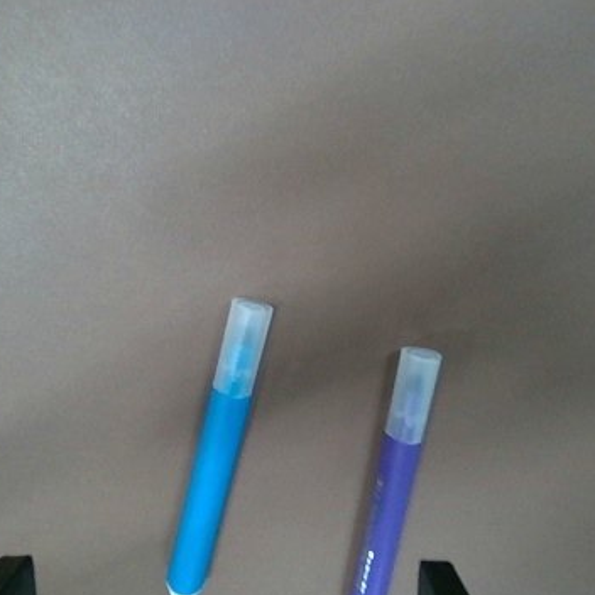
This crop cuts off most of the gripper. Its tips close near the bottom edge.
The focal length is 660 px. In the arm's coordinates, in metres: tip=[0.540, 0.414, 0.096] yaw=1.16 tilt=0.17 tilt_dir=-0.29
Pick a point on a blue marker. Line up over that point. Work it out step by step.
Blue marker: pixel (251, 316)
Spot straight below the gripper: (240, 424)
Error right in the image ≈ 0.004 m
Error up in the image ≈ 0.042 m
Image right, in the arm's axes = (cos(yaw), sin(yaw)) = (cos(1.16), sin(1.16)) = (0.399, 0.917)
Image up, in the arm's axes = (-sin(yaw), cos(yaw)) = (-0.917, 0.399)
Move = error right · image right + error up · image up = 0.004 · (0.399, 0.917) + 0.042 · (-0.917, 0.399) = (-0.037, 0.020) m
Target = tip + move = (0.540, 0.414) + (-0.037, 0.020) = (0.503, 0.434) m
Distance to move = √((-0.037)² + 0.020²) = 0.042 m
Lined up to begin with (within 0.02 m)? 0.042 ≥ 0.02, so no
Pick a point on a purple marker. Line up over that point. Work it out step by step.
Purple marker: pixel (416, 372)
Spot straight below the gripper: (240, 424)
Error right in the image ≈ 0.066 m
Error up in the image ≈ 0.020 m
Image right, in the arm's axes = (cos(yaw), sin(yaw)) = (cos(1.16), sin(1.16)) = (0.399, 0.917)
Image up, in the arm's axes = (-sin(yaw), cos(yaw)) = (-0.917, 0.399)
Move = error right · image right + error up · image up = 0.066 · (0.399, 0.917) + 0.020 · (-0.917, 0.399) = (0.008, 0.069) m
Target = tip + move = (0.540, 0.414) + (0.008, 0.069) = (0.548, 0.483) m
Distance to move = √(0.008² + 0.069²) = 0.069 m
Lined up to begin with (within 0.02 m)? 0.069 ≥ 0.02, so no
